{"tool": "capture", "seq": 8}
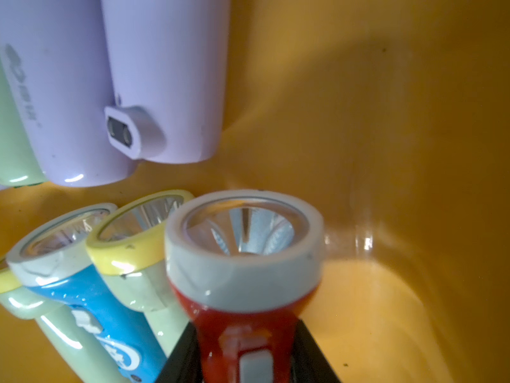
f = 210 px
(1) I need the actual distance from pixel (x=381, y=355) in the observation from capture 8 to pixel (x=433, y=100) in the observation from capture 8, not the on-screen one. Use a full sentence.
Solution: The distance separating pixel (x=381, y=355) in the observation from capture 8 and pixel (x=433, y=100) in the observation from capture 8 is roughly 12.1 cm.
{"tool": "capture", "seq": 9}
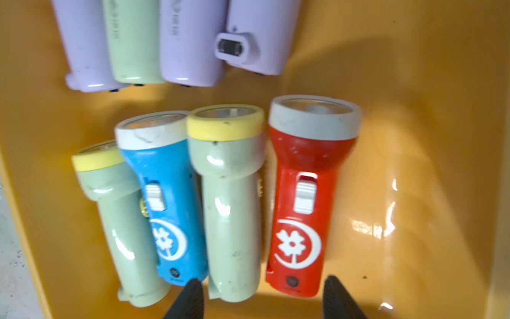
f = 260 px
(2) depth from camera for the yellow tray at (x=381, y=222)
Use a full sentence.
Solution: From the viewpoint of this photo, the yellow tray at (x=381, y=222) is 16.9 cm away.
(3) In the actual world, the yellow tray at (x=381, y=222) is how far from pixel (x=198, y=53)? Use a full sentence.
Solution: The distance from the yellow tray at (x=381, y=222) to pixel (x=198, y=53) is 14.9 cm.
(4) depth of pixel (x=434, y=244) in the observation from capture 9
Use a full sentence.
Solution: Pixel (x=434, y=244) in the observation from capture 9 sits 14.6 cm from the camera.
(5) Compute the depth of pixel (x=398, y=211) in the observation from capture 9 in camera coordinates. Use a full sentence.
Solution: Measured from the camera, pixel (x=398, y=211) in the observation from capture 9 is 16.3 cm away.
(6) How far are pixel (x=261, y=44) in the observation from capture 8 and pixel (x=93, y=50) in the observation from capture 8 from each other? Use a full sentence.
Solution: distance from pixel (x=261, y=44) in the observation from capture 8 to pixel (x=93, y=50) in the observation from capture 8 is roughly 5.3 cm
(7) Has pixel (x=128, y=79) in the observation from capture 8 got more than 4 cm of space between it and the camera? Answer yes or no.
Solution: Yes
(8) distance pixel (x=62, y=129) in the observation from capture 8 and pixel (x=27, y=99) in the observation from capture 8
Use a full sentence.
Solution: Going straight from pixel (x=62, y=129) in the observation from capture 8 to pixel (x=27, y=99) in the observation from capture 8 covers 1.2 cm.
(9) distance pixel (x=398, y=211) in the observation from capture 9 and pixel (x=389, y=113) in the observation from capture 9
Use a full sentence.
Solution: The straight-line distance between pixel (x=398, y=211) in the observation from capture 9 and pixel (x=389, y=113) in the observation from capture 9 is 5.8 cm.
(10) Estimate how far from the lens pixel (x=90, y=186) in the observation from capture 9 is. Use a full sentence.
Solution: The estimated depth of pixel (x=90, y=186) in the observation from capture 9 from the camera is 17.3 cm.
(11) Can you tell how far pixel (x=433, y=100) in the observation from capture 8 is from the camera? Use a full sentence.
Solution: Measured from the camera, pixel (x=433, y=100) in the observation from capture 8 is 7.1 cm away.
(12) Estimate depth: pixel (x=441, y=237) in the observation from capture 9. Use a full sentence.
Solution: In camera coordinates, pixel (x=441, y=237) in the observation from capture 9 has a depth of 13.9 cm.
